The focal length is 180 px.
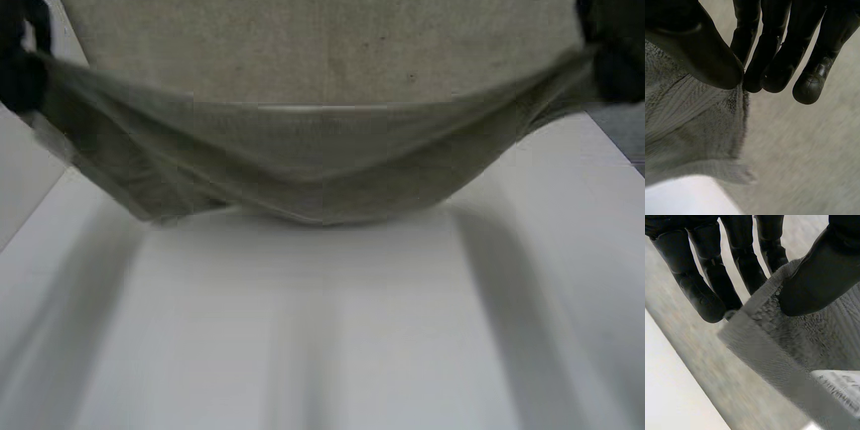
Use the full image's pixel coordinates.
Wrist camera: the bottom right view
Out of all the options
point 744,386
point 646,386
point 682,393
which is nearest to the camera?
point 646,386

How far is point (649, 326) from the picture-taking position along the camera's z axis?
646 mm

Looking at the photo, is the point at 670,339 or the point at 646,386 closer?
the point at 646,386

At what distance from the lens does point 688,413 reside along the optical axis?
0.51 metres

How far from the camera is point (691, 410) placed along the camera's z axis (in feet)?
1.74

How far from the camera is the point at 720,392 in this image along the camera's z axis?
0.67 meters

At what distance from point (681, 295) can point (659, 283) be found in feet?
0.34

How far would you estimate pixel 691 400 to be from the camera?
565 mm

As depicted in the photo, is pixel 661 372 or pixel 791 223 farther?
pixel 791 223

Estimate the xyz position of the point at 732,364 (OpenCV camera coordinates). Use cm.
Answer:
(-7.6, 16.1, 68.0)

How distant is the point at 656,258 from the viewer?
742 mm

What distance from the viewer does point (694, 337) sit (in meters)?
0.70

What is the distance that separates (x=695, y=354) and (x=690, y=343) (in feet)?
0.16

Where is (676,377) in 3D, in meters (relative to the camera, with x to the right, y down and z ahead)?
(-0.246, 0.179, 0.579)

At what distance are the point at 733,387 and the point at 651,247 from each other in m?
0.66

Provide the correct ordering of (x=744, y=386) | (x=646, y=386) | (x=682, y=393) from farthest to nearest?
(x=744, y=386)
(x=682, y=393)
(x=646, y=386)

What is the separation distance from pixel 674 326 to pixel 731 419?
1.373 feet

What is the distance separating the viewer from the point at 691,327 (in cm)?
70.2

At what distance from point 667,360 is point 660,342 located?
8.0cm

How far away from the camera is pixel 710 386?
0.68m

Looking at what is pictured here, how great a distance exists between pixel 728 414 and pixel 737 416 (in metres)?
0.04

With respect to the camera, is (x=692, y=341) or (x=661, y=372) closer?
(x=661, y=372)

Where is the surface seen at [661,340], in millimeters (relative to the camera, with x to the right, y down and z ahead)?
(-329, 66, 652)
